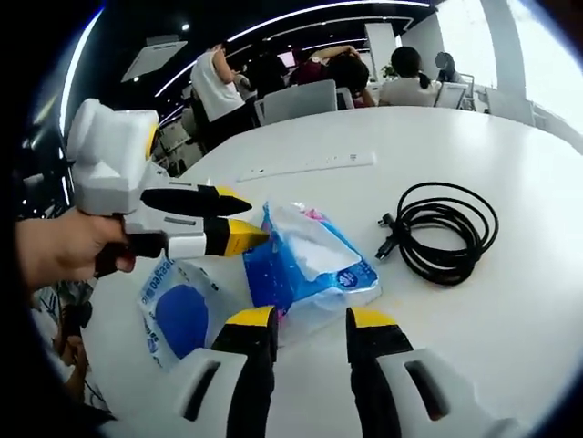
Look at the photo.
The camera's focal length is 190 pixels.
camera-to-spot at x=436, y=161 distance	439 mm.
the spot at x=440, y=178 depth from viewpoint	368 mm.
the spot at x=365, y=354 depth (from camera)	62 mm.
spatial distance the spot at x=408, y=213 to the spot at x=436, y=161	321 mm.
